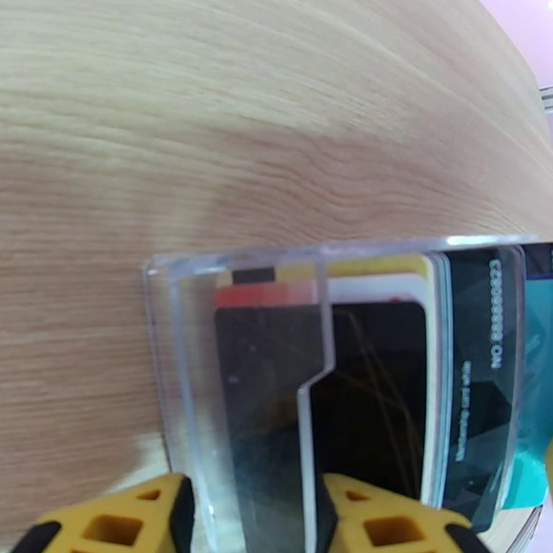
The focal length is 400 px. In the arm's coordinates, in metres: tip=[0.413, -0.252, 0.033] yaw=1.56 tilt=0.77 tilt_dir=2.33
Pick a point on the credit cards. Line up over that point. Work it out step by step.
Credit cards: at (380, 377)
Where the gripper would land: (217, 466)
Offset right in the picture ~ 0.018 m
Offset up in the picture ~ 0.029 m
Picture right, in the arm's axes = (cos(yaw), sin(yaw)) = (cos(1.56), sin(1.56)) = (0.011, 1.000)
Picture up, in the arm's axes = (-sin(yaw), cos(yaw)) = (-1.000, 0.011)
Move = offset right * picture right + offset up * picture up = 0.018 * (0.011, 1.000) + 0.029 * (-1.000, 0.011) = (-0.029, 0.018) m
Goal = tip + move = (0.413, -0.252) + (-0.029, 0.018) = (0.384, -0.234) m
Length of the move = sqrt((-0.029)**2 + 0.018**2) = 0.034 m
Lined up before the move (within 0.02 m)? 0.034 >= 0.02, so no
